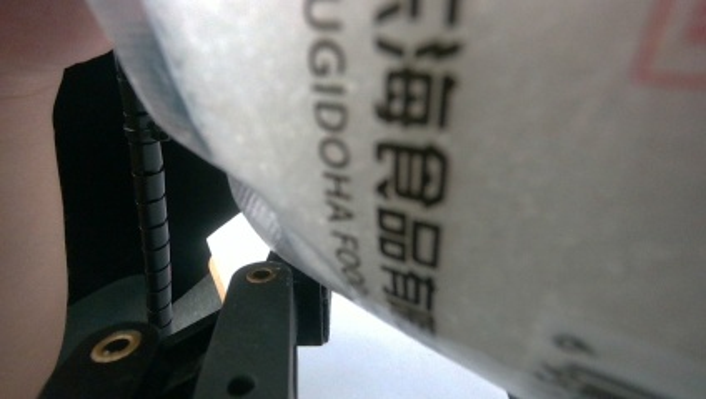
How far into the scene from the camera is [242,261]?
34.9 centimetres

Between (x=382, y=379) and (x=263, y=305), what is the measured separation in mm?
171

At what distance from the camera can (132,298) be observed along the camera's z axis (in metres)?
0.252

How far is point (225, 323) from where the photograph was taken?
0.069 meters

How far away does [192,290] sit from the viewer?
4.268 ft

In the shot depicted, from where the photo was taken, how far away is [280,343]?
0.215 ft

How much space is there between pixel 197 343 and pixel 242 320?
0.045 ft

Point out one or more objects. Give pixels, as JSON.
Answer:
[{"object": "bag", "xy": [465, 167]}]

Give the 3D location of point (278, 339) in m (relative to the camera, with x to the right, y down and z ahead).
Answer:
(-0.013, 0.026, 0.066)

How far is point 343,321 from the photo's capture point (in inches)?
10.11

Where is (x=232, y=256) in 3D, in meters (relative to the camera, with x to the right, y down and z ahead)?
(-0.120, 0.058, 0.361)

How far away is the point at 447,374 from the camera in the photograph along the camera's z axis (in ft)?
0.667

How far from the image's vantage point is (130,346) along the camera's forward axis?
0.215ft

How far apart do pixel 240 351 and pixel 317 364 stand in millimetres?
200
